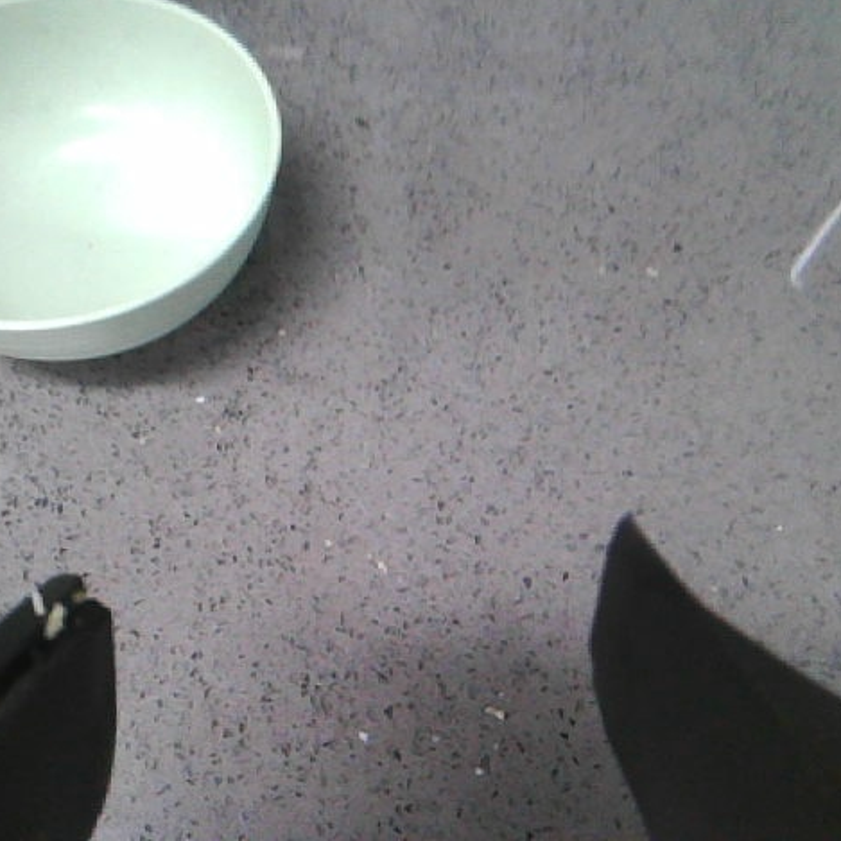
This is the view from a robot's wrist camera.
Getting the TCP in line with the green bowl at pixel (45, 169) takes 10.4 cm left and 3.4 cm up.
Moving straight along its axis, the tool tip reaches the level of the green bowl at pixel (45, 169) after 22.9 cm.
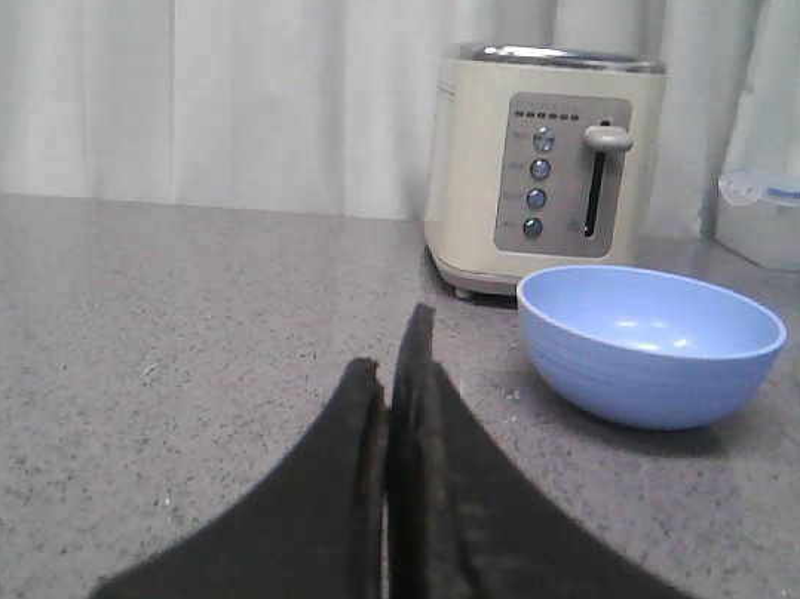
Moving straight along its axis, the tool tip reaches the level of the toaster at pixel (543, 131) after 38.9 cm.
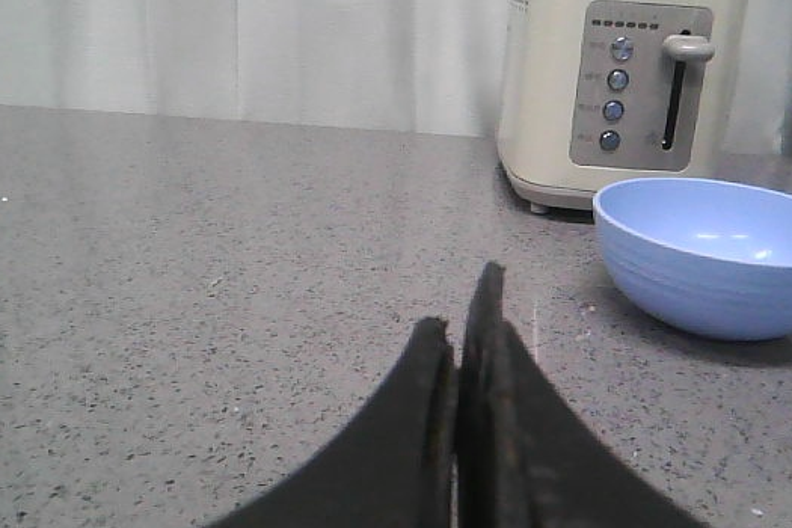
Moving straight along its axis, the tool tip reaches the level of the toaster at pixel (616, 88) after 38.6 cm.
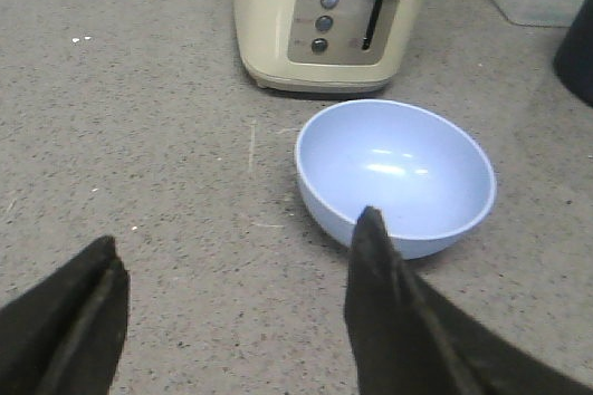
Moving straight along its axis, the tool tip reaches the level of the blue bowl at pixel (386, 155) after 30.1 cm.
